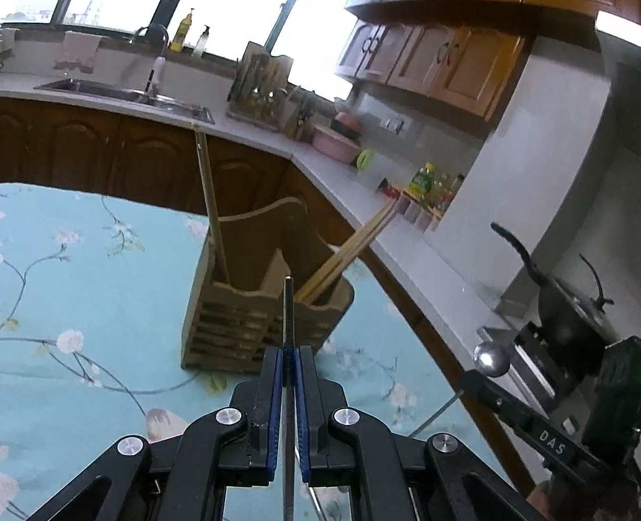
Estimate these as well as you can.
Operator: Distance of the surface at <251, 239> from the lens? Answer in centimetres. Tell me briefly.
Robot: The depth of the surface at <251, 239> is 30.9 centimetres.
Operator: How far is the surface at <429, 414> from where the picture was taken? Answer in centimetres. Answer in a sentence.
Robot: As far as I can tell, the surface at <429, 414> is 41.1 centimetres from the camera.
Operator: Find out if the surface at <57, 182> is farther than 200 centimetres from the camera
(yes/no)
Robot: No
